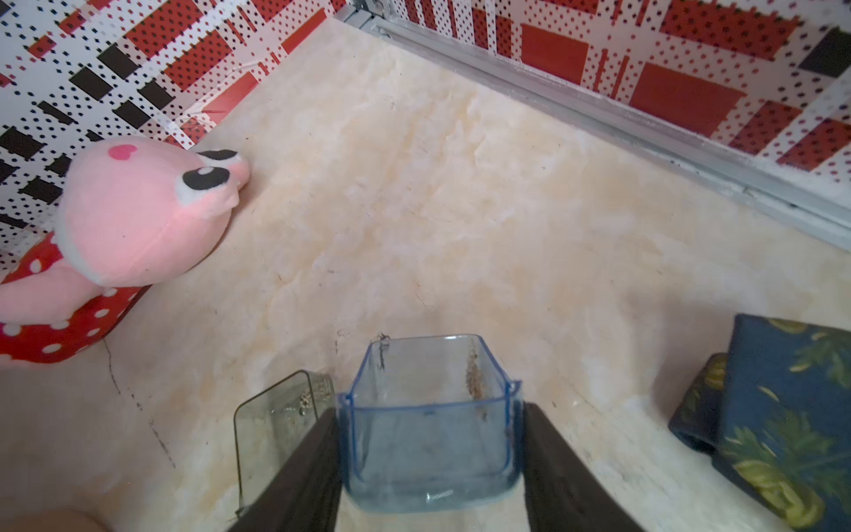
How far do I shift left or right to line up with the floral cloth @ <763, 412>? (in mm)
Right: 123 mm.

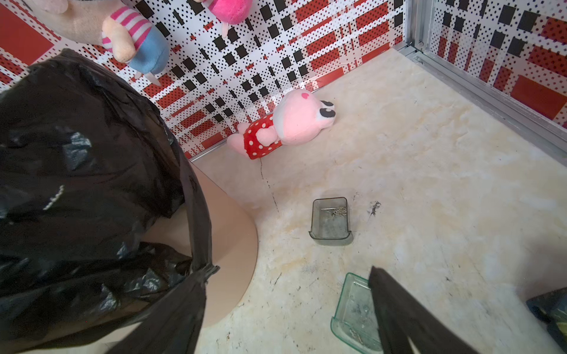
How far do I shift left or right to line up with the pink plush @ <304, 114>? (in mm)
Right: 29 mm.

